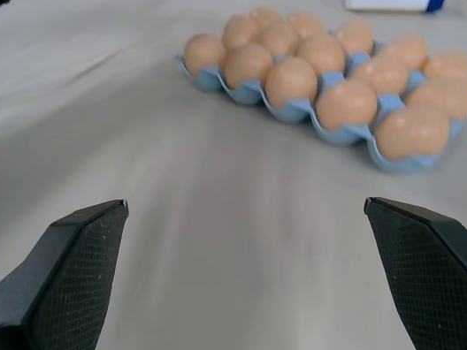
> Width across the egg seen at x=291, y=80, please. Give it in meters.
0.040 m
